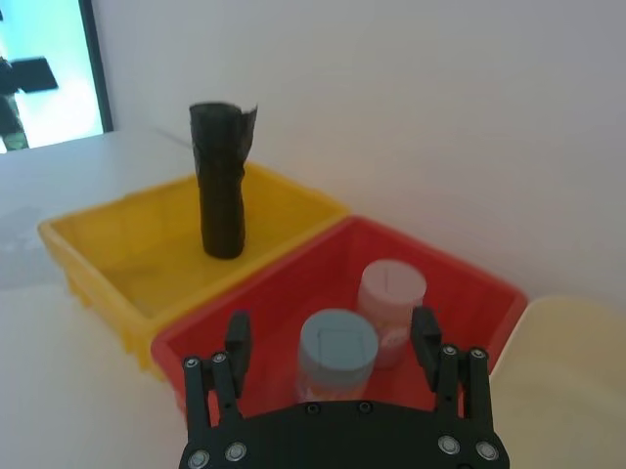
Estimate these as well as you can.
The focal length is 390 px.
The red bin at pixel column 293, row 292: more than 500 millimetres from the lens or not?
A: No
B: Yes
A

Quick one: the blue-lidded jar at pixel column 337, row 352 nearer the lens than point column 206, row 18?
A: No
B: Yes
B

Judging by depth only, is point column 155, row 162 nearer to the viewer than point column 438, row 42?
A: No
B: Yes
A

